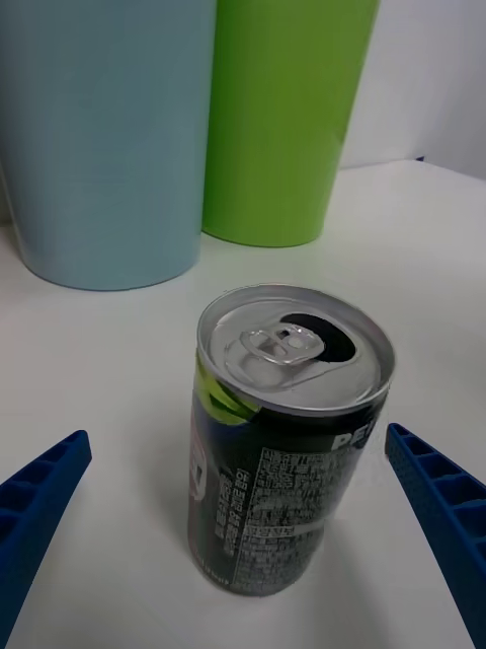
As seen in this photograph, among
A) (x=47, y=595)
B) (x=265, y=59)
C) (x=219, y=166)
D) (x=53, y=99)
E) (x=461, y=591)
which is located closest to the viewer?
(x=461, y=591)

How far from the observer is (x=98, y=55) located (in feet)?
0.69

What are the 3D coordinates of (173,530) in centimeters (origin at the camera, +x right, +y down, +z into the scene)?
(-2.7, 8.2, 16.0)

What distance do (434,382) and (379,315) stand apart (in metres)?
0.08

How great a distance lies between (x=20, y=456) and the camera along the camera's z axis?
0.18 m

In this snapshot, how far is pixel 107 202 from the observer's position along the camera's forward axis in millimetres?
260

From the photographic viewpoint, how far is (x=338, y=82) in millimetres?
317

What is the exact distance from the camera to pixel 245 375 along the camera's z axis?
9.5 centimetres

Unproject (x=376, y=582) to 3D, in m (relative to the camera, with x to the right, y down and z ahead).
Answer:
(0.051, 0.098, 0.151)

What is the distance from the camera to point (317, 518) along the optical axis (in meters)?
0.12

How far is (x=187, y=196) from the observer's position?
29.6 centimetres

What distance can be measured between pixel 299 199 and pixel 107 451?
0.28 meters

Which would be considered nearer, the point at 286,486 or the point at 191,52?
the point at 286,486

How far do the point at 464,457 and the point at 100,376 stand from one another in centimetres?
20.1

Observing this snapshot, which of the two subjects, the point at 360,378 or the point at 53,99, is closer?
the point at 360,378

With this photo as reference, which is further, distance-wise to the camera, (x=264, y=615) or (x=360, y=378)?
(x=264, y=615)

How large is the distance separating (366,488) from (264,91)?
0.29m

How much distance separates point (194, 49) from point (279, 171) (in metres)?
0.13

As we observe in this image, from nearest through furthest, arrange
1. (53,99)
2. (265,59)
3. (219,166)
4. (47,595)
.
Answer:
(47,595), (53,99), (265,59), (219,166)

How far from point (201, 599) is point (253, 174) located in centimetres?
30.8

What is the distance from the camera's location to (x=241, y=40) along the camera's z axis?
288 mm

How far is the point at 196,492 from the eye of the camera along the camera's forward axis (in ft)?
0.42

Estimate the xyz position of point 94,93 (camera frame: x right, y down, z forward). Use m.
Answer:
(-0.083, -0.131, 0.222)
